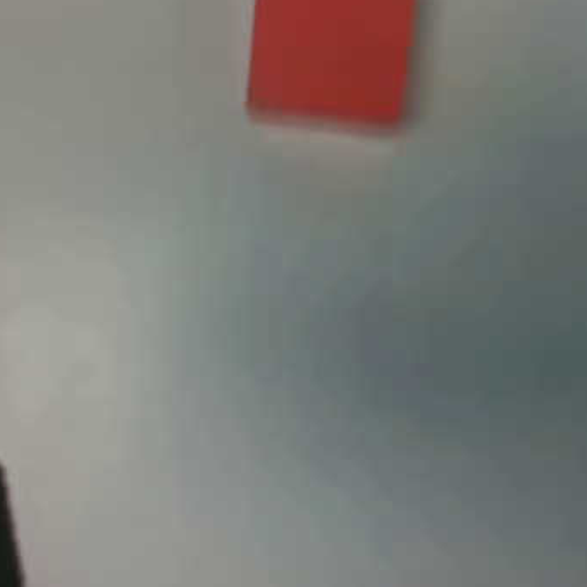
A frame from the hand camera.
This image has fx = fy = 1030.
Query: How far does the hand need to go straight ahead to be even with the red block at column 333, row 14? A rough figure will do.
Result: around 17 centimeters
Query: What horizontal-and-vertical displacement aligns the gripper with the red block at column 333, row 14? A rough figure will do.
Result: left 2 centimeters and up 3 centimeters
